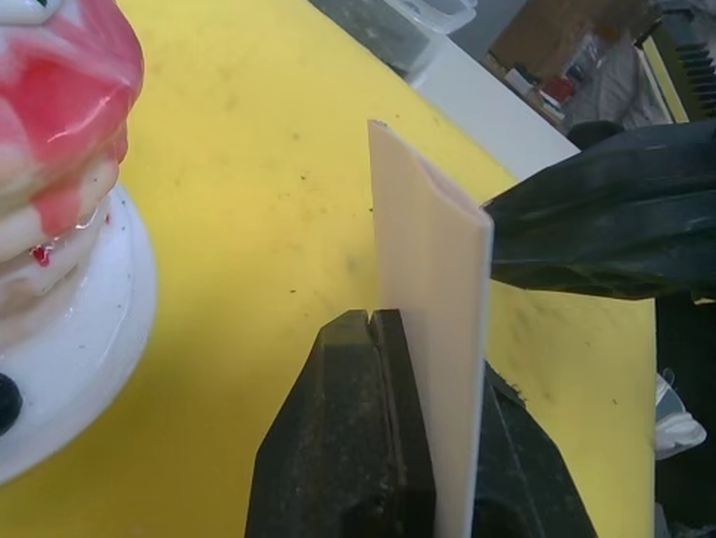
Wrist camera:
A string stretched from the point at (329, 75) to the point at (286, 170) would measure 4.1 in.
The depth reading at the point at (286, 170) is 9.0 in.
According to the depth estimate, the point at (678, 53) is 6.0 in from the camera.
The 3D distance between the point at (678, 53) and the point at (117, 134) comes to 5.4 in.
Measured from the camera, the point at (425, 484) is 2.4 in away.
